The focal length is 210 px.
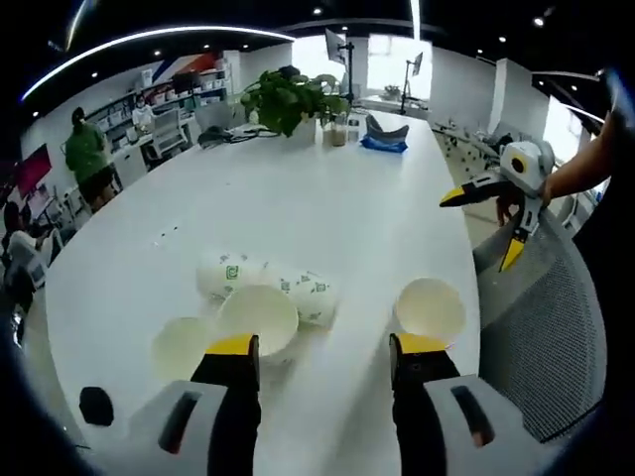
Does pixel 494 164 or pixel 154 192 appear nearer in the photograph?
pixel 154 192

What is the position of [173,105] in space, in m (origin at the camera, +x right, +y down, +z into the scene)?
(-3.384, -2.993, 3.139)

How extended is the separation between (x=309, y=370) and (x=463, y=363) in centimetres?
19.8

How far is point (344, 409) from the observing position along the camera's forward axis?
0.548ft

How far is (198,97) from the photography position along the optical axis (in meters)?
2.737

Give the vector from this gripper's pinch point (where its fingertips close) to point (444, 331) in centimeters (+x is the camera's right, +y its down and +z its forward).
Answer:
(11.4, 3.5, 3.0)

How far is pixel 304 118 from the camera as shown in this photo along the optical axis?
669 mm

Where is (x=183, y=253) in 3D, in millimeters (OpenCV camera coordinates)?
(-262, 30, 333)

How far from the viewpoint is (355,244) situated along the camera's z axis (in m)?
0.354

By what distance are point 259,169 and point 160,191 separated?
1.162ft

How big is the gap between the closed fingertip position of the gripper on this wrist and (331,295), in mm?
97

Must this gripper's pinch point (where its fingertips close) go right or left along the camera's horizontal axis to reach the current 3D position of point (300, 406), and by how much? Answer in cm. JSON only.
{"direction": "left", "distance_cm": 2.1}

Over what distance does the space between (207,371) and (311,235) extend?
312mm

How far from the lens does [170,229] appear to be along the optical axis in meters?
0.385

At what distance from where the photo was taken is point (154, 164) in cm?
202.0

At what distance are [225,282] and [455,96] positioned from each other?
511.7 centimetres

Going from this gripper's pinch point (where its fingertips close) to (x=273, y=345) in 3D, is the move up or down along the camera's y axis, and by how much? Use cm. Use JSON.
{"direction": "down", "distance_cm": 3.5}

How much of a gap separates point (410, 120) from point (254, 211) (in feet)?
5.095

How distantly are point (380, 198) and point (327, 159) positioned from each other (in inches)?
10.54

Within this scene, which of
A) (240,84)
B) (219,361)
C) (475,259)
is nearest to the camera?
(219,361)

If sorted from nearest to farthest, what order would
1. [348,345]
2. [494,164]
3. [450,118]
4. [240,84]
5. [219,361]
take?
[219,361], [348,345], [494,164], [450,118], [240,84]

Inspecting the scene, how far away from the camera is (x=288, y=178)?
0.541 metres

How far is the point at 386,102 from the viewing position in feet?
8.988

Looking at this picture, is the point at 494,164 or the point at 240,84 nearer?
the point at 494,164

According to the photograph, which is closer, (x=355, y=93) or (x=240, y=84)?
(x=355, y=93)

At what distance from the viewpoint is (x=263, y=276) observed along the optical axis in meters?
0.225

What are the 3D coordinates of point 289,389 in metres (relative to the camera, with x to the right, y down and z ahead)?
(-0.036, 0.165, 0.184)
